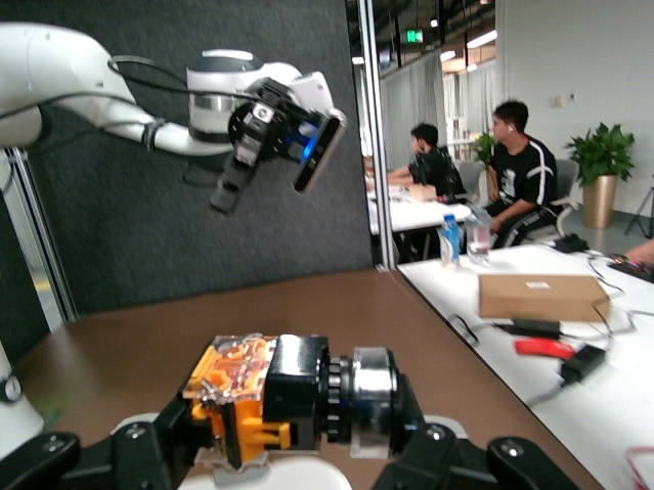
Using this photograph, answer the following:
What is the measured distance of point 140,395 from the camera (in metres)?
0.90

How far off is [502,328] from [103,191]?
1342 millimetres

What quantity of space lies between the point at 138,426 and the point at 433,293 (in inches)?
46.84

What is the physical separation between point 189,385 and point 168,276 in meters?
1.45

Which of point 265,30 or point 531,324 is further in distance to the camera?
point 265,30

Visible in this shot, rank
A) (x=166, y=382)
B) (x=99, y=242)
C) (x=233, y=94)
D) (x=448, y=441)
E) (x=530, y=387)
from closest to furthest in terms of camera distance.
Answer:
(x=448, y=441) → (x=233, y=94) → (x=530, y=387) → (x=166, y=382) → (x=99, y=242)

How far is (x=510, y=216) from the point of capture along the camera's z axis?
2.69 meters

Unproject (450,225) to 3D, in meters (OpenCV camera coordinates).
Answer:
(0.440, -0.069, 1.404)

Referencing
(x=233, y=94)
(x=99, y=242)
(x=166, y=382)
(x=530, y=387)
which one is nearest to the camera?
(x=233, y=94)

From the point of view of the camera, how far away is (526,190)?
257.8 cm

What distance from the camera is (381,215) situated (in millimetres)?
1454

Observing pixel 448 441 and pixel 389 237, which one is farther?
pixel 389 237

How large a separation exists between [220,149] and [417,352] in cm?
67.1

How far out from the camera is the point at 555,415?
2.249ft

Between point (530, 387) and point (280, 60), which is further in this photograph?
point (280, 60)

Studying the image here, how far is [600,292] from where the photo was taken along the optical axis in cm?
98.0

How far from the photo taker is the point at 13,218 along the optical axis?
128.1 cm

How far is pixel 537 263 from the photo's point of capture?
1356mm

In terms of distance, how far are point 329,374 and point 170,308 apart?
139.1cm

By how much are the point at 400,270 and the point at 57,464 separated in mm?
1404

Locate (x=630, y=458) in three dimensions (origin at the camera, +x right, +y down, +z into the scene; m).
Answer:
(0.456, 0.321, 0.585)

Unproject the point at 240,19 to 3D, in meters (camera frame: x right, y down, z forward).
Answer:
(-0.290, -0.752, 1.320)

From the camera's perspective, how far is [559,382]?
76.9cm
